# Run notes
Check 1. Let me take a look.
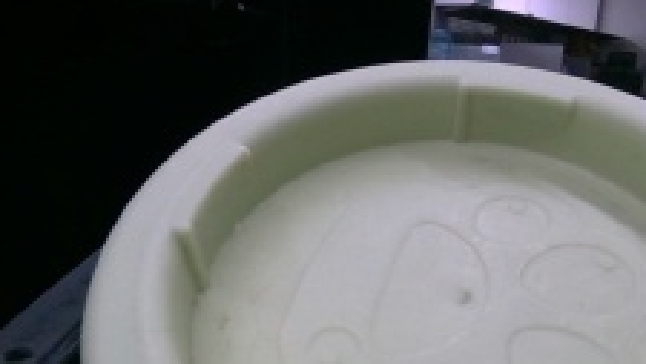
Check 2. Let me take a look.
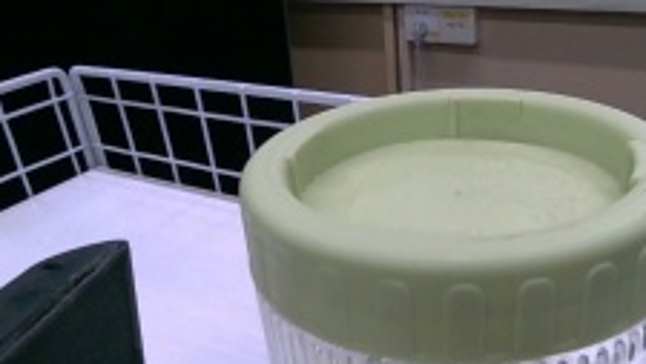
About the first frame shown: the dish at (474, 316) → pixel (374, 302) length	0.014 m.
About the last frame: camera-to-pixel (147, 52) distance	1.131 m.
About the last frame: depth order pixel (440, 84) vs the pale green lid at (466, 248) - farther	Pixel (440, 84).
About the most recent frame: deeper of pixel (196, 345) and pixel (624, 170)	Pixel (196, 345).
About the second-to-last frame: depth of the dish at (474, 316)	0.084 m.
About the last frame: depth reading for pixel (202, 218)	0.268 m.
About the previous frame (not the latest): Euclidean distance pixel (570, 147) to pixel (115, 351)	0.083 m.
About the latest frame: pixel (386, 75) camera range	1.579 m.
